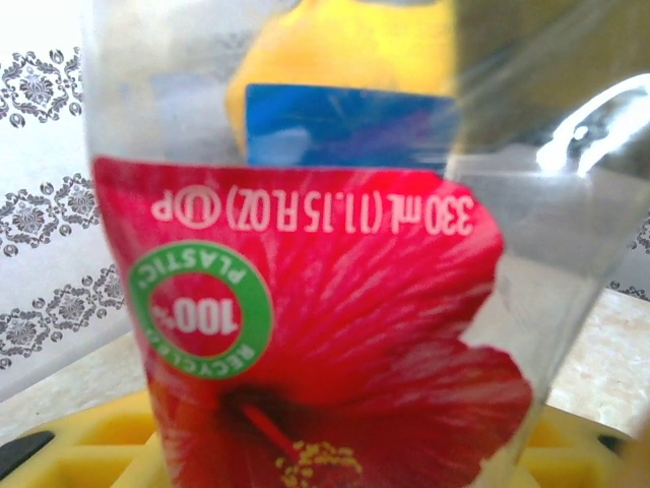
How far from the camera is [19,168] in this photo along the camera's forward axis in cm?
43.8

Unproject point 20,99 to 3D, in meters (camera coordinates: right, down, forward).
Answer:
(-0.316, -0.158, 0.420)

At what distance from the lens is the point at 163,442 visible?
0.061 meters

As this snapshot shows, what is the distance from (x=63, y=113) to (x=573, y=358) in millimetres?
681

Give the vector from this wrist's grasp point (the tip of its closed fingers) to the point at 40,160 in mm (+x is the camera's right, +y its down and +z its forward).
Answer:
(-318, -134, 357)

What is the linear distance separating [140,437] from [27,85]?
1.613 ft

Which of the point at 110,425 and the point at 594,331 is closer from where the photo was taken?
the point at 110,425

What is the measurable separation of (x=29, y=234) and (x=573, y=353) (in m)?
0.683

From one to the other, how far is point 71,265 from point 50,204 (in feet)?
0.276

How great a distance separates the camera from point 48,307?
504 millimetres

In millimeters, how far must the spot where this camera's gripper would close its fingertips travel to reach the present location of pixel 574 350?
540

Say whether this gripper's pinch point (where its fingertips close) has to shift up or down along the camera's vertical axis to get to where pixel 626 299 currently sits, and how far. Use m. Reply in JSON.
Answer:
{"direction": "down", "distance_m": 0.043}

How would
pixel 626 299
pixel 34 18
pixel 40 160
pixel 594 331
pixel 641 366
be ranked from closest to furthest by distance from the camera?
pixel 34 18 < pixel 40 160 < pixel 641 366 < pixel 594 331 < pixel 626 299

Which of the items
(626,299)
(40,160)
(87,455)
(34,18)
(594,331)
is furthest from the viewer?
(626,299)

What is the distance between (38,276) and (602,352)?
713mm

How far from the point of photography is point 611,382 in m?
0.463

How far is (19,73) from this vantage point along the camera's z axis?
413 millimetres

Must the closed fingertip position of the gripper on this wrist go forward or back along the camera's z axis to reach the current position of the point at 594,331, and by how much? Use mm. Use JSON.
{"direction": "forward", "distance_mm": 440}

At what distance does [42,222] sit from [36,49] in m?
0.189

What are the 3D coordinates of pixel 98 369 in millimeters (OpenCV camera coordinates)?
(-292, 162, 525)

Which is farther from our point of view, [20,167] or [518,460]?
[20,167]

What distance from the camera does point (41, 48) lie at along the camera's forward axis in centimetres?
42.0

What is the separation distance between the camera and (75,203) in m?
0.492

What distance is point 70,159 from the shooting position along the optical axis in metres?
0.473

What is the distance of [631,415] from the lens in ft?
1.403

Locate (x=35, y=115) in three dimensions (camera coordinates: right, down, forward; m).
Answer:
(-0.311, -0.145, 0.434)

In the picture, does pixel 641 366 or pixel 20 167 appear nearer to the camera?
pixel 20 167
